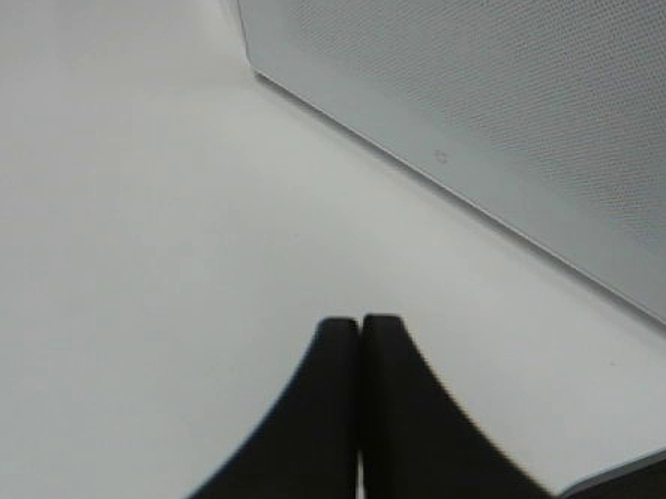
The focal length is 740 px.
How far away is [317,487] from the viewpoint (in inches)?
2.90

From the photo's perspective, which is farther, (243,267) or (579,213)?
(243,267)

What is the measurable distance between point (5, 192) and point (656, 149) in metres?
0.395

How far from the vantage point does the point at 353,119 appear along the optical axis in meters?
0.479

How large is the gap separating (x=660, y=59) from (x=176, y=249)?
0.957 feet

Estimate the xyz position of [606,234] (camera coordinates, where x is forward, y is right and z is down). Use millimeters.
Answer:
(368, 137, -8)

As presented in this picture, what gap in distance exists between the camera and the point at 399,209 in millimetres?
459

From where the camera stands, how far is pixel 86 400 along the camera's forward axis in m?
0.398

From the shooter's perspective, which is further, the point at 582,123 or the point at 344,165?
the point at 344,165

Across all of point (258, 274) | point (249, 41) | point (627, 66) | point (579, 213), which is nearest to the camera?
point (627, 66)

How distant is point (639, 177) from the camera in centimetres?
32.5

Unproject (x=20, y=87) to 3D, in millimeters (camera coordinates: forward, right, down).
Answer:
(556, -233, -121)

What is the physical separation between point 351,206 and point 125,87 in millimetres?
208

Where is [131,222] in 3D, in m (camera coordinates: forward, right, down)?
(0.469, -0.126, -0.017)

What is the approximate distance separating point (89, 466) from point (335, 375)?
0.317 meters

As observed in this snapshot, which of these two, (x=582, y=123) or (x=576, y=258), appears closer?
(x=582, y=123)

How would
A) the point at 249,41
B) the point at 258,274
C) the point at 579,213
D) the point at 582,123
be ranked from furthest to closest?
the point at 249,41 → the point at 258,274 → the point at 579,213 → the point at 582,123

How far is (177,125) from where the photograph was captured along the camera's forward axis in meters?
0.519

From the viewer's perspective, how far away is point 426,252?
0.438m

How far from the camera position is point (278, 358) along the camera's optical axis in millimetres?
404

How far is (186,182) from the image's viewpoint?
48.6cm

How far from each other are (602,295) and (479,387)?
3.57 inches
